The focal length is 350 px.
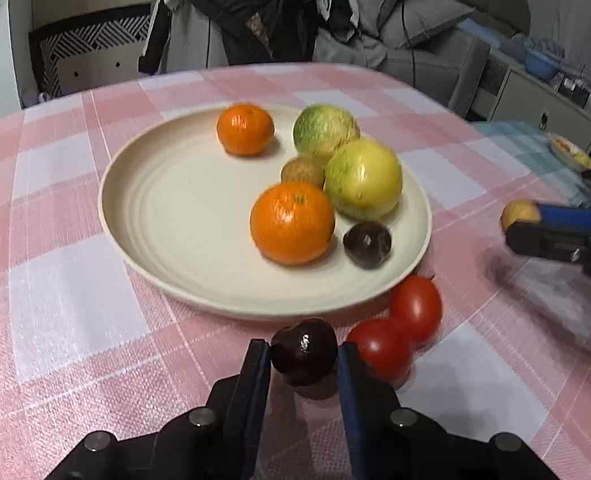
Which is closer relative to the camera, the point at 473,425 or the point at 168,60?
the point at 473,425

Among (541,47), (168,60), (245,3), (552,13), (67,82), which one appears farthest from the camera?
(552,13)

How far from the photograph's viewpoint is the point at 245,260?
182 mm

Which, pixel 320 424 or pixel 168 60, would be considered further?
pixel 168 60

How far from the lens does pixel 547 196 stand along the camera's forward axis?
0.323m

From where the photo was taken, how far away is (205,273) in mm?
171

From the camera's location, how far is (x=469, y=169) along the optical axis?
1.041 feet

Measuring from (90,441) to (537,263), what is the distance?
295mm

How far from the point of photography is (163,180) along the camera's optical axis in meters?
0.218

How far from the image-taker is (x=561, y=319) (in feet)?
0.618

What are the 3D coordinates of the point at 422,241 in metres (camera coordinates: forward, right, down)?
(0.178, 0.068, 0.000)

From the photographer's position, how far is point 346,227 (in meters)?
0.213

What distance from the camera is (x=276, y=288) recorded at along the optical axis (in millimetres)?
172

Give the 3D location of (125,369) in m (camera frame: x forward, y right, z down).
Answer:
(0.131, -0.074, 0.055)

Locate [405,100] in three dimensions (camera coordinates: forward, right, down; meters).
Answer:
(0.433, 0.149, -0.191)

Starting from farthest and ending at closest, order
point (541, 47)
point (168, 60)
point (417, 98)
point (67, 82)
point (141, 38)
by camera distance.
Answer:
point (541, 47), point (141, 38), point (67, 82), point (168, 60), point (417, 98)

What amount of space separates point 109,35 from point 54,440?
154.8 cm

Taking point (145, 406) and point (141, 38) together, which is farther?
point (141, 38)

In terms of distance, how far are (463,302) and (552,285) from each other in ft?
0.327

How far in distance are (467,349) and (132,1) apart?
1.602 metres

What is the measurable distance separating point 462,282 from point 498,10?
311.9cm

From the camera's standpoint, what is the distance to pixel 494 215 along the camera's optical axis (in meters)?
0.264

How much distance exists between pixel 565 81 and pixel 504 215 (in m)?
1.272
